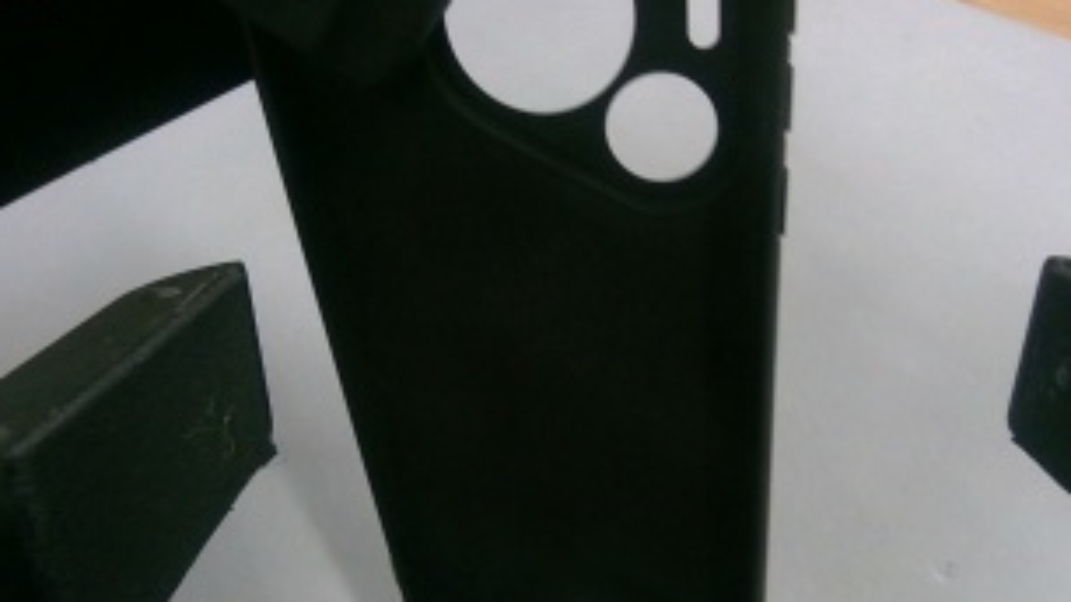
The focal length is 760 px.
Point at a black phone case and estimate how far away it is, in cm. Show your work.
Position in the image: (544, 288)
Opposite edges: (309, 266), (775, 266)
Size in pixels = 775 - 309 = 466 px
Physical size ~ 7.5 cm
Depth = focal length * physical size / size in pixels = 760 * 7.5 / 466 = 12.2 cm
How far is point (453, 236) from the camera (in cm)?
12.1
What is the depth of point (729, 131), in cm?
11.1
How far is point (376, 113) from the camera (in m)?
0.112
